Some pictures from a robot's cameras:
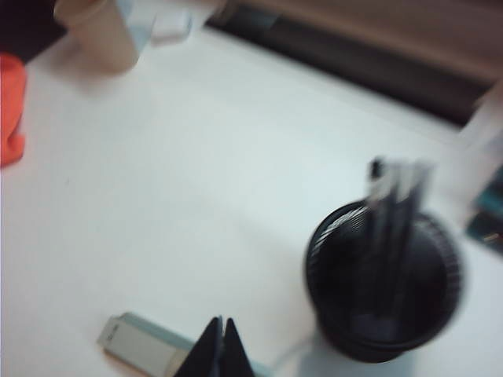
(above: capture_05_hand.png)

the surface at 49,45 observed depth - 593 mm.
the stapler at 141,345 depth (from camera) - 277 mm.
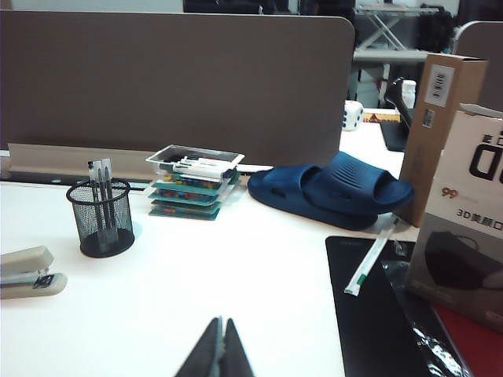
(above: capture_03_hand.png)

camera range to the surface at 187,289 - 499 mm.
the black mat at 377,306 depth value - 472 mm.
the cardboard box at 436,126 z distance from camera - 592 mm.
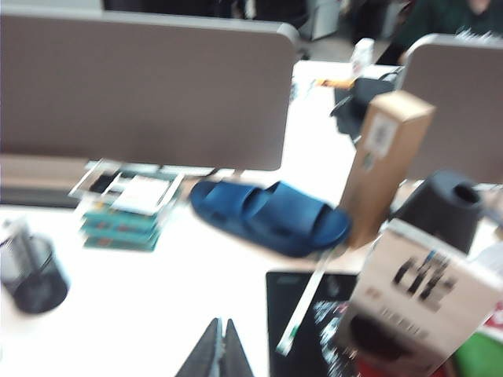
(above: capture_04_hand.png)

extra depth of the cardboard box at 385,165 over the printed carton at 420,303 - 161 mm.
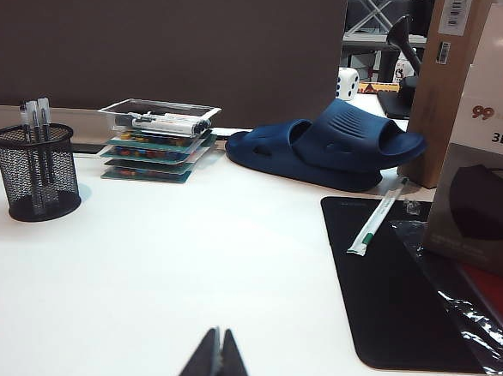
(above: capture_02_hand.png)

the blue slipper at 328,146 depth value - 572 mm.
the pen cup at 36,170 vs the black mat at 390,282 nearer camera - The black mat.
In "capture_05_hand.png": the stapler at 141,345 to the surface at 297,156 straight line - 226 mm.
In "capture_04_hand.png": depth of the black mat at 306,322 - 564 mm.
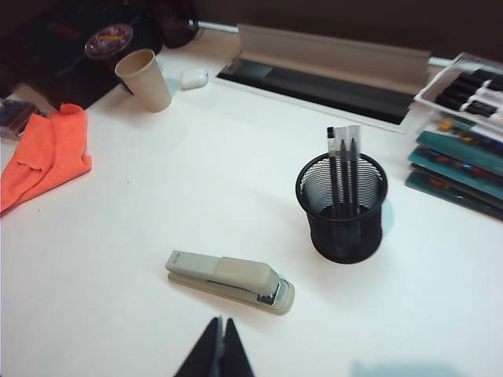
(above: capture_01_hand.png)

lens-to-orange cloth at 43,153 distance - 674 mm.
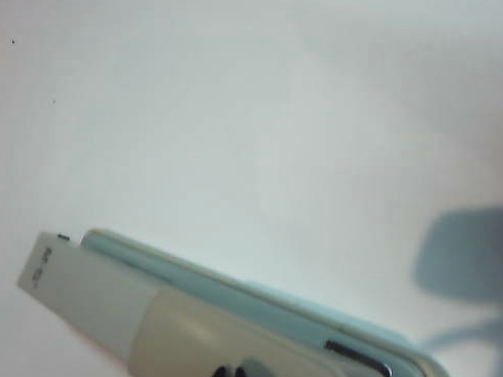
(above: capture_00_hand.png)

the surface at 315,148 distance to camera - 172 mm.
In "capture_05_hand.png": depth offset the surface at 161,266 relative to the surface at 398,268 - 136 mm.
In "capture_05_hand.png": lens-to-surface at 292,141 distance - 387 mm.
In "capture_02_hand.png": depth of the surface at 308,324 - 336 mm.
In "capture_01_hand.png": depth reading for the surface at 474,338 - 335 mm.
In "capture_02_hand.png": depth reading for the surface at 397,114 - 980 mm.
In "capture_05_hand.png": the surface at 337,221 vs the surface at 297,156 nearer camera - The surface at 337,221.
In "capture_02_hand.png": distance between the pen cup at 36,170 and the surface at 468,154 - 465 mm.
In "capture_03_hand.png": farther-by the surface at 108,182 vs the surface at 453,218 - 161 mm.
